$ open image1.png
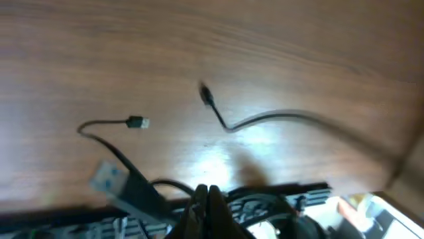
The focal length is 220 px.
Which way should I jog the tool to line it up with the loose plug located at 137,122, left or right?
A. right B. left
B.

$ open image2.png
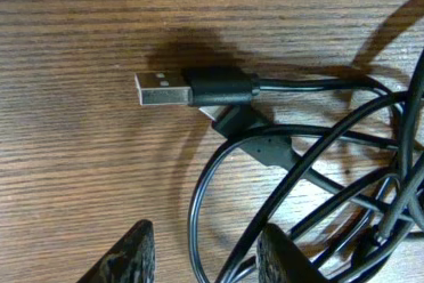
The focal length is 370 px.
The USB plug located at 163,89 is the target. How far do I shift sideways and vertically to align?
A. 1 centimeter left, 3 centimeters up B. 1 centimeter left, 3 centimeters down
A.

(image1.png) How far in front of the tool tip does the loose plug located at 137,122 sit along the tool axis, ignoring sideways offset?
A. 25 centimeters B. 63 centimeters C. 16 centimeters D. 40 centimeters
A.

